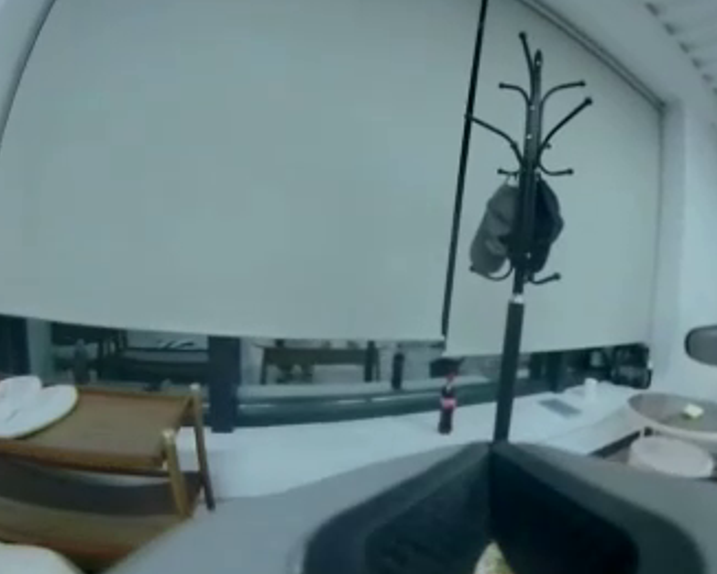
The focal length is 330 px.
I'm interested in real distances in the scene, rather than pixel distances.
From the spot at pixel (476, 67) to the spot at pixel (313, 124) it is 75.5 cm.
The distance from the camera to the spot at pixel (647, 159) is 156.3 cm.
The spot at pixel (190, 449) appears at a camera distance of 102.3 cm.
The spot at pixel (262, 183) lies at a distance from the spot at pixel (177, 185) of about 26.2 cm.
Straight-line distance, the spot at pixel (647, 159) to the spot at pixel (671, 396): 158.3 cm.
